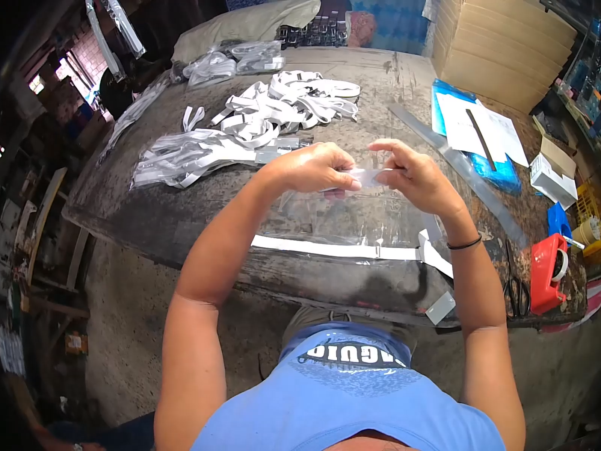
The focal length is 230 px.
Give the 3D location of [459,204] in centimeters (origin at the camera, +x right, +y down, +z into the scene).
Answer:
(21.0, -2.9, 25.2)

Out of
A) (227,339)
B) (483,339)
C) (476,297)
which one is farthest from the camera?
(227,339)

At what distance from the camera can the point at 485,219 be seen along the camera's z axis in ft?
1.565

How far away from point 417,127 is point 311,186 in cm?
57.1

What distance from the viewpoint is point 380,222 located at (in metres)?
0.527

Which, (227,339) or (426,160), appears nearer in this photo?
(426,160)

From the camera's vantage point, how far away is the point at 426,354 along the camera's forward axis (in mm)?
942

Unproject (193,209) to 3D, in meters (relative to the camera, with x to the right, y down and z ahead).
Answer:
(-0.311, -0.047, 0.619)

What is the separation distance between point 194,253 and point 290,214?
12.47 inches

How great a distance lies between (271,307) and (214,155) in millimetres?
872

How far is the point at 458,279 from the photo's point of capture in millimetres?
287

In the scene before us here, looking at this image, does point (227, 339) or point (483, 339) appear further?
point (227, 339)

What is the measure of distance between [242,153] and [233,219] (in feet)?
1.330

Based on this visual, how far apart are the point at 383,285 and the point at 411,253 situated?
10.0cm

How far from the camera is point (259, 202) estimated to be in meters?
0.285

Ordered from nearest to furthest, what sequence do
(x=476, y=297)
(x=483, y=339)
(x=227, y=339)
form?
(x=483, y=339)
(x=476, y=297)
(x=227, y=339)

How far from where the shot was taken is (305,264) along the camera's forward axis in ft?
1.675

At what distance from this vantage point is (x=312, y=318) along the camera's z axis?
55.9 cm

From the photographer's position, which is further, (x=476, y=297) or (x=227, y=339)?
(x=227, y=339)

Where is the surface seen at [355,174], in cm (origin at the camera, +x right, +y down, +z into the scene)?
(8.0, -7.4, 32.5)

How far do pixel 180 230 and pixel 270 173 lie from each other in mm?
437

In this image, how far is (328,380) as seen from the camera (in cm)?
23.5

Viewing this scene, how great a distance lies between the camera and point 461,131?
1.914 feet
